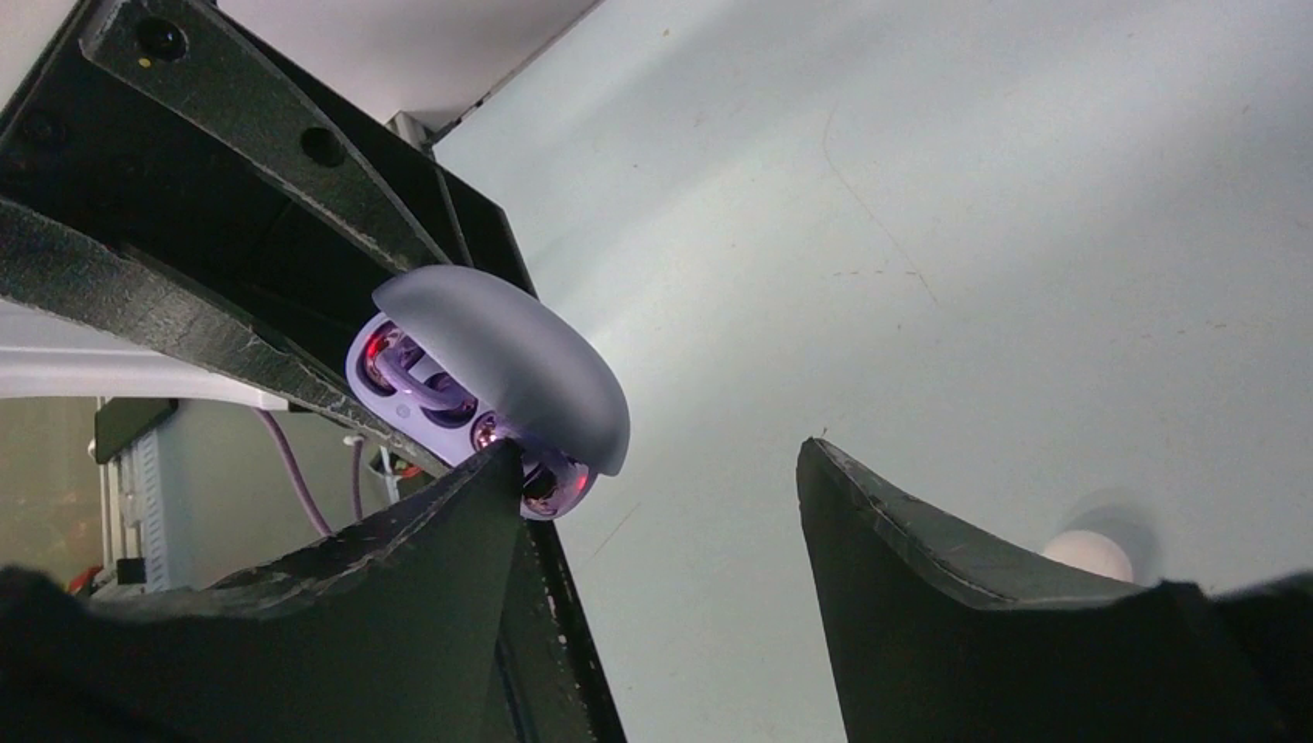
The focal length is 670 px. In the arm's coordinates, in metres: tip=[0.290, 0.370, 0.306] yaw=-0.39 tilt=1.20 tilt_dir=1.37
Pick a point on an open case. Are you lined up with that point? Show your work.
Open case: at (511, 364)
Spot straight below the gripper: (659, 450)
Gap right in the picture ≈ -0.013 m
Gap up in the picture ≈ 0.012 m
Picture right, in the arm's axes = (cos(yaw), sin(yaw)) = (cos(-0.39), sin(-0.39)) = (0.925, -0.380)
Picture up, in the arm's axes = (-sin(yaw), cos(yaw)) = (0.380, 0.925)
Move = gap right · picture right + gap up · picture up = -0.013 · (0.925, -0.380) + 0.012 · (0.380, 0.925) = (-0.007, 0.016) m
New position = tip + move = (0.290, 0.370) + (-0.007, 0.016) = (0.283, 0.386) m
Distance to move = √((-0.007)² + 0.016²) = 0.017 m
Lined up (within 0.02 m)? 0.017 < 0.02, so yes
